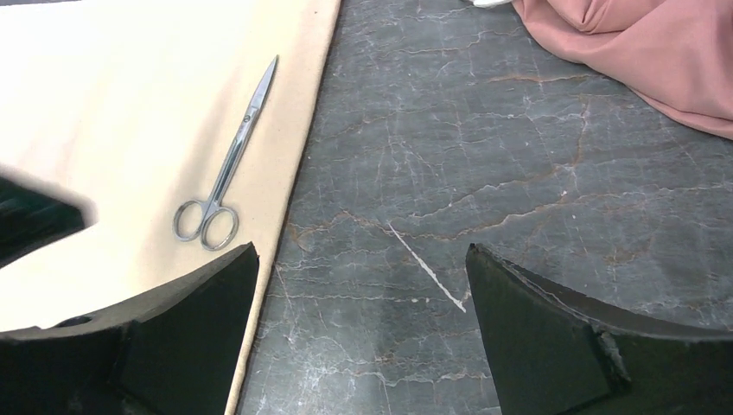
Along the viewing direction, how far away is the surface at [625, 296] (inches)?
I'd estimate 7.3 inches.

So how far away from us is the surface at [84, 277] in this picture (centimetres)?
Estimated at 27.6 centimetres.

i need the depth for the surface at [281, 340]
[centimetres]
The surface at [281, 340] sits about 22.4 centimetres away.

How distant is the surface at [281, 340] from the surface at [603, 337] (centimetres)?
roughly 19.2 centimetres

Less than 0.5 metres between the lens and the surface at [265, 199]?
yes

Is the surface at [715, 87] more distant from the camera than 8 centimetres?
yes

